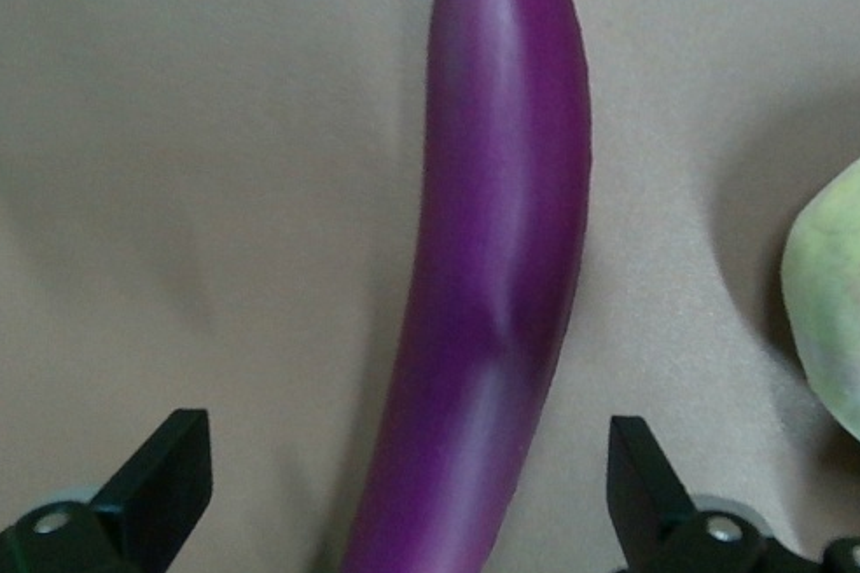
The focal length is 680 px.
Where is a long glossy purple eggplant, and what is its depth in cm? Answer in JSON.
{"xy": [507, 116], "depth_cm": 14.8}
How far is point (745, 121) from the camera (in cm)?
17.2
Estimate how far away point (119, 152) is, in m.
0.186
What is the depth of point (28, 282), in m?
0.192
